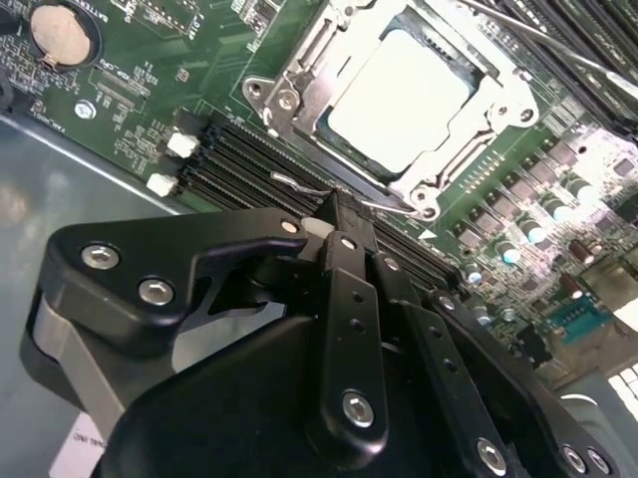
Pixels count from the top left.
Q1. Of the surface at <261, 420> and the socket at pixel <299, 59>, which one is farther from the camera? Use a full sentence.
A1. Of the pair the socket at pixel <299, 59> and the surface at <261, 420>, the one farther out is the socket at pixel <299, 59>.

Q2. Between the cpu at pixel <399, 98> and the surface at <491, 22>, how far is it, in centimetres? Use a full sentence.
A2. The segment joining the surface at <491, 22> and the cpu at pixel <399, 98> has a length of 4 centimeters.

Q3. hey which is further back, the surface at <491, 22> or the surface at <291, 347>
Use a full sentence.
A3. Between the surface at <491, 22> and the surface at <291, 347>, the greater distance from the camera belongs to the surface at <491, 22>.

